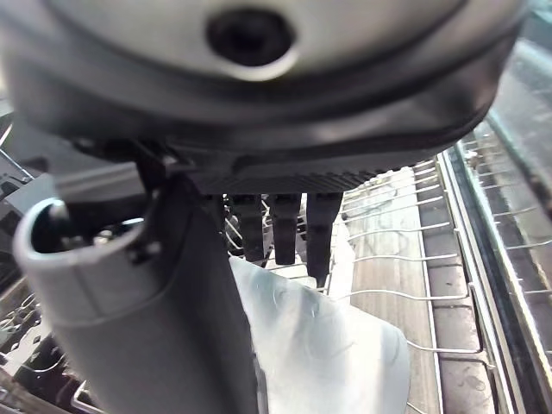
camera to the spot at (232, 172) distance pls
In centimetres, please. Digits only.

6.2

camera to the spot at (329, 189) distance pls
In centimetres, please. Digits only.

8.7

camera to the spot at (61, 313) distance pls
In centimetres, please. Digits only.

4.2

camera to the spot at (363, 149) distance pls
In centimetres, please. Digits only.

6.0

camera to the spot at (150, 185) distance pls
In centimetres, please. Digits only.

5.0

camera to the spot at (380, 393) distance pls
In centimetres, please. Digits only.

12.8

